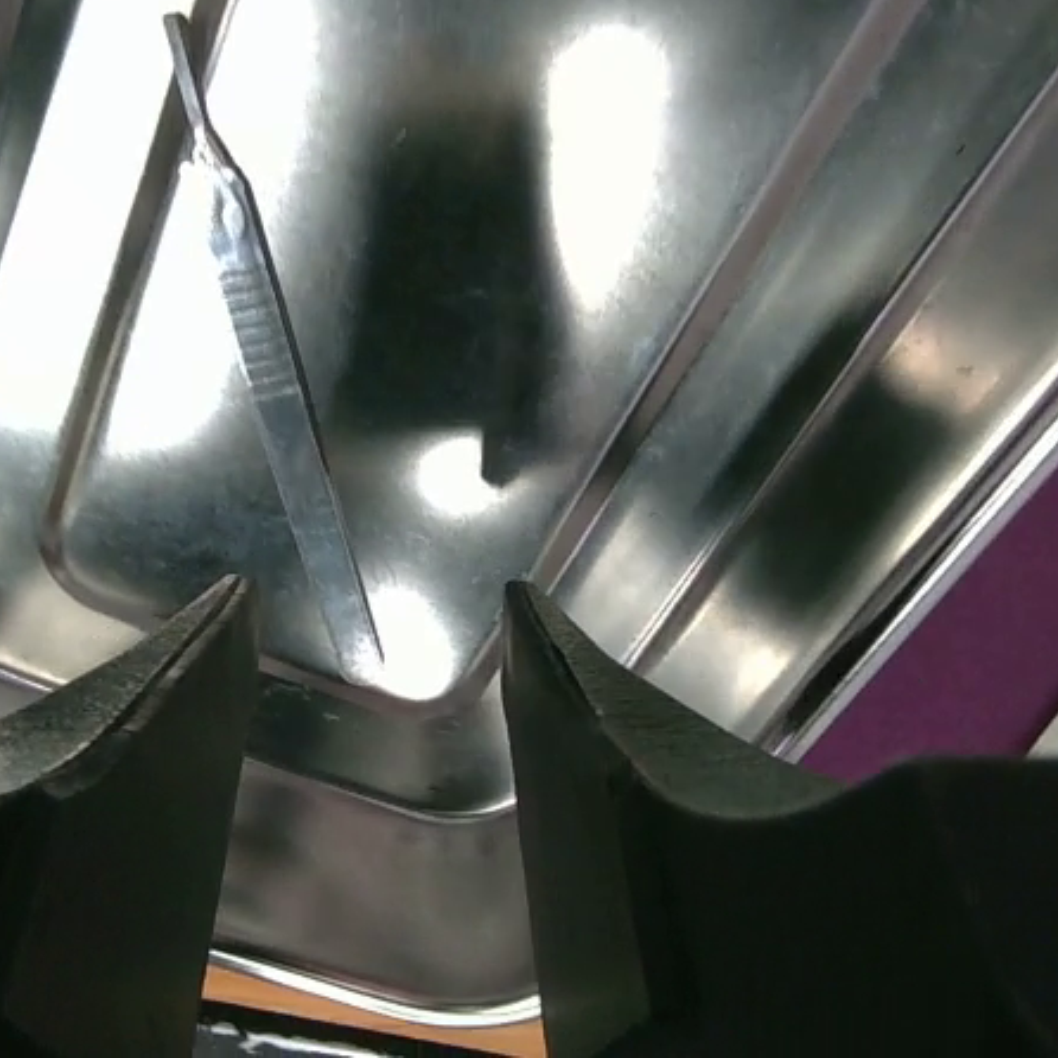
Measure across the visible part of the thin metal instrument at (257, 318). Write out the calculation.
Actual span ≈ 12.6 cm
Opposite edges: (172, 16), (361, 682)
Span in the image = √((361 - 172)² + (682 - 16)²) = 692 px
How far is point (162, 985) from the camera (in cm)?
9.7
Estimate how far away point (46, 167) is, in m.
0.145
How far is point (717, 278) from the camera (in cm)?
15.1
